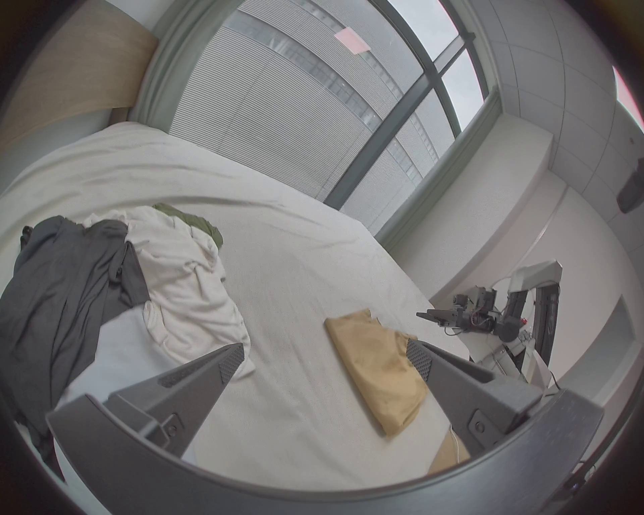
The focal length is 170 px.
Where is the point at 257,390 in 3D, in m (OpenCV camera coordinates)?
(-0.086, 0.181, 0.192)

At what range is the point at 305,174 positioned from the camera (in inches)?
51.44

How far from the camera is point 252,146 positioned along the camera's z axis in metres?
0.997

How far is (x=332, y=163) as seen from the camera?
133.6cm

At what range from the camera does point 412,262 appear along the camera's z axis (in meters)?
1.964

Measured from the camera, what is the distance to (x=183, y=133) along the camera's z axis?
28.78 inches

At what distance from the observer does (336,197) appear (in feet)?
4.866

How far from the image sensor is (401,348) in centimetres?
40.1

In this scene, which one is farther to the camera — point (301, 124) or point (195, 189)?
point (301, 124)

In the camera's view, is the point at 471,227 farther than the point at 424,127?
Yes

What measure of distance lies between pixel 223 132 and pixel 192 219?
97.0 centimetres

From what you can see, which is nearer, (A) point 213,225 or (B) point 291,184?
(A) point 213,225

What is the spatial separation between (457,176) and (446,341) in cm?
198.7

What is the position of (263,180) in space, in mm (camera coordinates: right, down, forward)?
(-317, -424, 877)

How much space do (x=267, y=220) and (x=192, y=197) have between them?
24.1 centimetres

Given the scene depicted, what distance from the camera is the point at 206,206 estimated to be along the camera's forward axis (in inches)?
16.06

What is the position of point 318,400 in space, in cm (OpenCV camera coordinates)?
(-0.4, 22.5, 22.6)

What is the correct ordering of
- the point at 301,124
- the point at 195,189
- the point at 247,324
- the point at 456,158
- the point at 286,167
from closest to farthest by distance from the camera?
the point at 247,324 → the point at 195,189 → the point at 301,124 → the point at 286,167 → the point at 456,158

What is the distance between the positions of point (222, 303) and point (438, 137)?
7.383ft

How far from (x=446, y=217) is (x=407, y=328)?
1793 mm

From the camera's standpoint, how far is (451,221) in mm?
1688

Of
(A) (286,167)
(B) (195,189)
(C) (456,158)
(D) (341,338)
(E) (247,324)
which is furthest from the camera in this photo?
(C) (456,158)

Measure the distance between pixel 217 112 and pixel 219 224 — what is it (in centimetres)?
95.5
